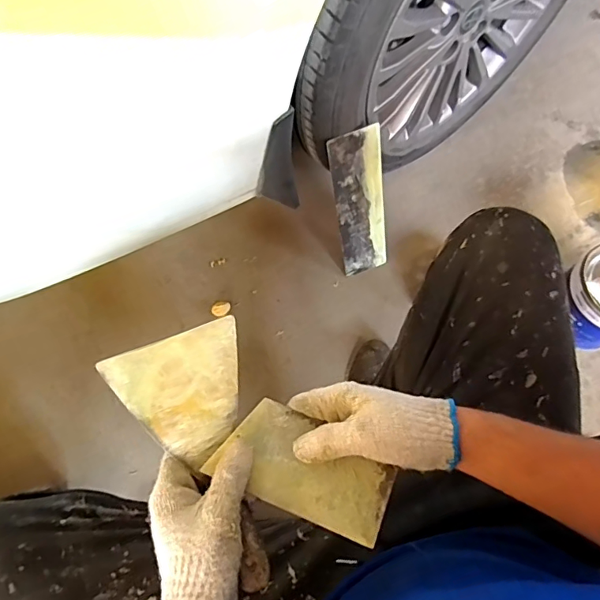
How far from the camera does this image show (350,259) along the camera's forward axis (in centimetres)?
90.9

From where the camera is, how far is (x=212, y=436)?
1.264ft

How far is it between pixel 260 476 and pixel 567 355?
0.33 meters

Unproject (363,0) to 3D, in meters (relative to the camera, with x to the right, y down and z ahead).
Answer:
(0.072, -0.341, 0.540)

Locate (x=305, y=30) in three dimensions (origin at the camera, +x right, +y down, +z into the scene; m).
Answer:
(0.006, -0.286, 0.502)

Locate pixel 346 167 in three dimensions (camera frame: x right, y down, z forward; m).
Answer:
(0.074, -0.211, 0.755)

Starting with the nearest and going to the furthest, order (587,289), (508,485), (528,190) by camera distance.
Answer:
(508,485)
(587,289)
(528,190)

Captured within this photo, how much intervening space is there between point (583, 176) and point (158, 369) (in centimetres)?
97.8

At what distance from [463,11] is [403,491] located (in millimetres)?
679

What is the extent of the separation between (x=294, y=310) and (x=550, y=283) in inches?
20.73

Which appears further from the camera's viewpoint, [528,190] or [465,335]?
[528,190]

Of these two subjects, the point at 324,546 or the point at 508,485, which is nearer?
the point at 508,485

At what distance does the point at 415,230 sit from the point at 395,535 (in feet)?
2.16

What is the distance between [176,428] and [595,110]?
43.81 inches

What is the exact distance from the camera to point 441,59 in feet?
2.57

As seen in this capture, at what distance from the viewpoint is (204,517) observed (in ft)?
1.12

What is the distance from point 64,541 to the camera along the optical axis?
0.43 meters

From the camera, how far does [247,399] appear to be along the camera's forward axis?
888 mm

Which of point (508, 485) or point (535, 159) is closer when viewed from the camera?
point (508, 485)

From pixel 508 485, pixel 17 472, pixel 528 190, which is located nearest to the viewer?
pixel 508 485

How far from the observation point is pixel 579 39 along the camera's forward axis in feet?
3.61

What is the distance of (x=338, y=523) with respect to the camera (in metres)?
0.37

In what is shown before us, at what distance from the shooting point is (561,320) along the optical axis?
1.561 feet
